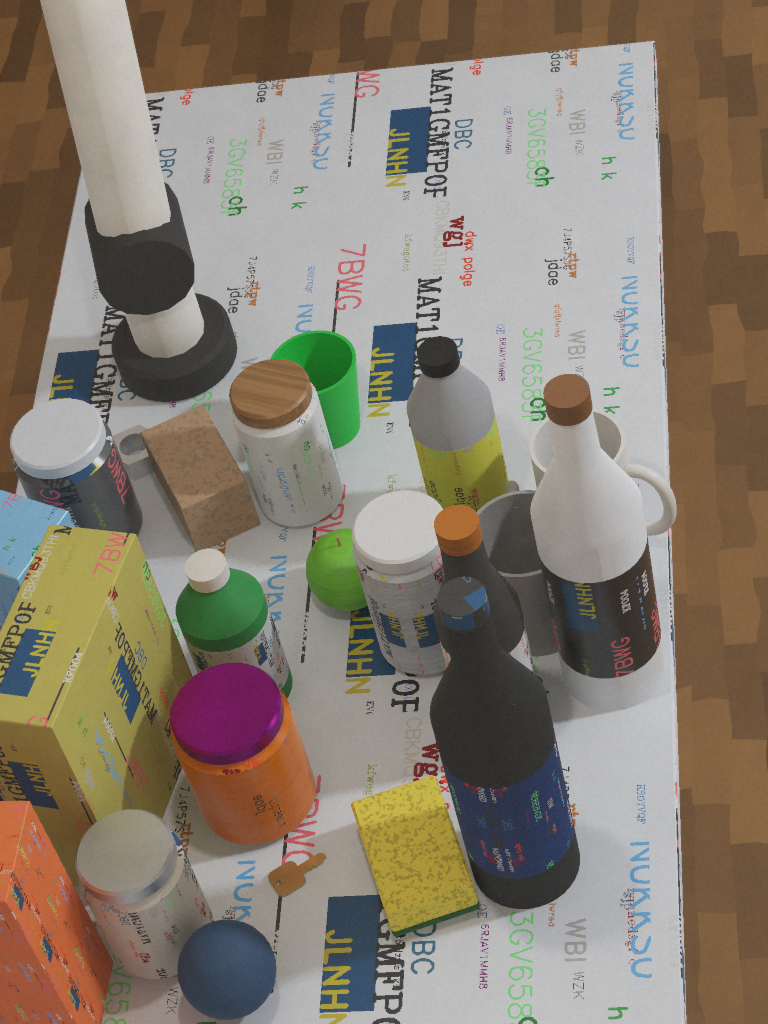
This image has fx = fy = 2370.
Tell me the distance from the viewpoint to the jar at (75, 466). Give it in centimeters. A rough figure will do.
181 cm
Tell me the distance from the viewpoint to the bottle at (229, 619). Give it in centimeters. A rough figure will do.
169 cm
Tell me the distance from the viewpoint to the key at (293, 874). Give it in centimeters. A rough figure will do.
167 cm
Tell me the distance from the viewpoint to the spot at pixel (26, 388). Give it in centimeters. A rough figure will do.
295 cm
